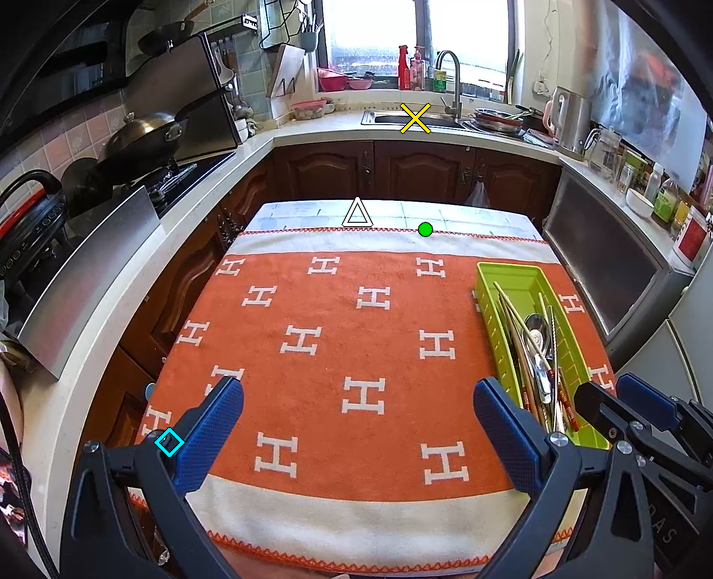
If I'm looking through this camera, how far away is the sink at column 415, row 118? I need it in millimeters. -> That's 982 millimetres.
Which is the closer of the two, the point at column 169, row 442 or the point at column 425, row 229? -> Should be the point at column 169, row 442.
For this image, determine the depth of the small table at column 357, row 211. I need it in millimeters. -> I'd say 572 millimetres.
